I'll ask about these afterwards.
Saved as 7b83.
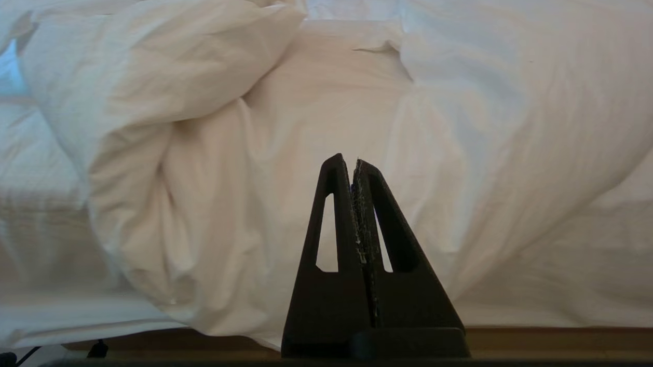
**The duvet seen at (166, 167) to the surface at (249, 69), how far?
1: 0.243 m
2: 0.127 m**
2

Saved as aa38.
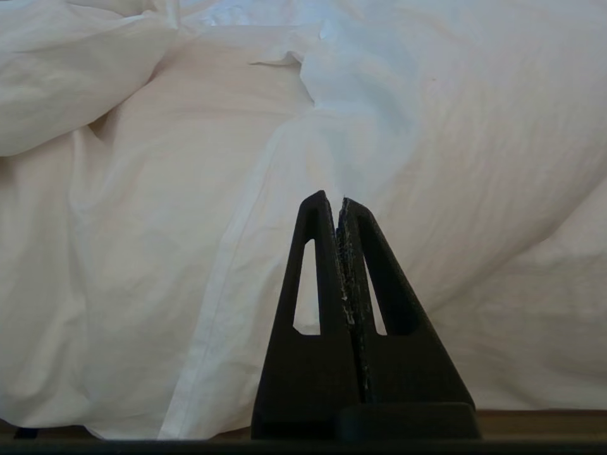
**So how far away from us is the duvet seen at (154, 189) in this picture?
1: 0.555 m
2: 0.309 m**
2

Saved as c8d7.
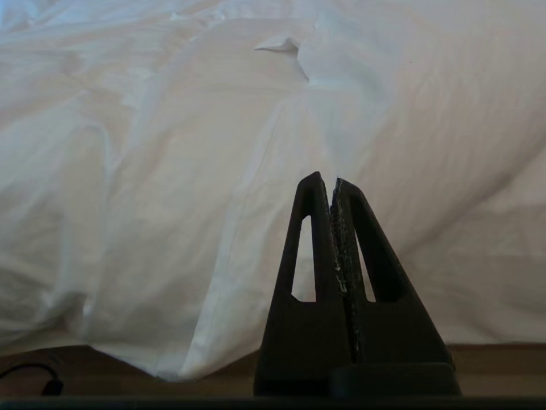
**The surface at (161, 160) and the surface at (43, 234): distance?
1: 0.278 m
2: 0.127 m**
2

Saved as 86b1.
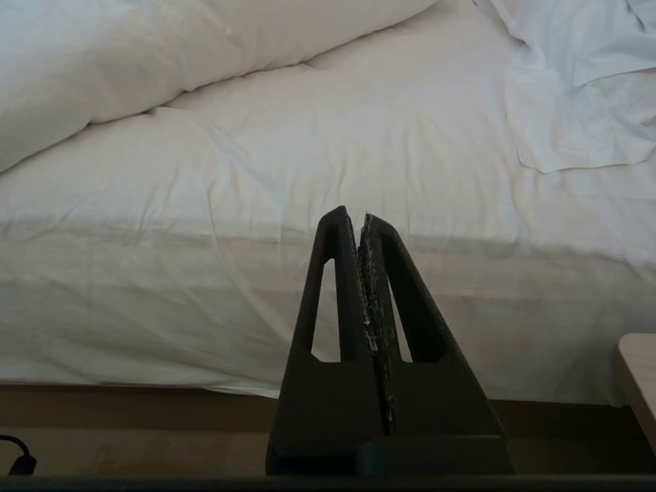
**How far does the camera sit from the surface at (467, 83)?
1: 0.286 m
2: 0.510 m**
2

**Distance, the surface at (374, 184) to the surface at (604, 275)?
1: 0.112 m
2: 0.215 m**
2

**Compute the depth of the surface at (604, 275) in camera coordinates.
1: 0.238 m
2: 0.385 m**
2

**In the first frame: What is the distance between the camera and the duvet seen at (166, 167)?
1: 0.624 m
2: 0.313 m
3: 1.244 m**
2

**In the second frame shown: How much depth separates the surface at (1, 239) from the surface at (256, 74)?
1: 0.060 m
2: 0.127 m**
2

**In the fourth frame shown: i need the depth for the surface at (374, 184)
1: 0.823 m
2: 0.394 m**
2

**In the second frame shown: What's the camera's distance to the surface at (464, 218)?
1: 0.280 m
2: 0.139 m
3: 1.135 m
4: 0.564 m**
1

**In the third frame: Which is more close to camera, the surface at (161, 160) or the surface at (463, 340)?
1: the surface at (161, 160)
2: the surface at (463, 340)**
1

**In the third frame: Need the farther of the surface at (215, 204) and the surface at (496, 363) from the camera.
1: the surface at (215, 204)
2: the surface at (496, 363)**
2

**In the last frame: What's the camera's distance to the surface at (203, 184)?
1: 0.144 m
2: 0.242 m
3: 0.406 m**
3

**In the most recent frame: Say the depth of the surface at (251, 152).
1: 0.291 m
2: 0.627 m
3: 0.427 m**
3

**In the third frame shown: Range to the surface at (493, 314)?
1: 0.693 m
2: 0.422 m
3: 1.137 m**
2

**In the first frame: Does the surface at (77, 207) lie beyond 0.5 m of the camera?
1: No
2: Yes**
1

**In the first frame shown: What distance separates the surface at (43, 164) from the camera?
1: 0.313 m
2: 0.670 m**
1

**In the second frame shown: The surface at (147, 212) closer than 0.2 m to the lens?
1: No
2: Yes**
1

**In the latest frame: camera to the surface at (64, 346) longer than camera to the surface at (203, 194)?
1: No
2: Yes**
2

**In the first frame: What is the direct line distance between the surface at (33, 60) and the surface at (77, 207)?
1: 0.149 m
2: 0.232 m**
1

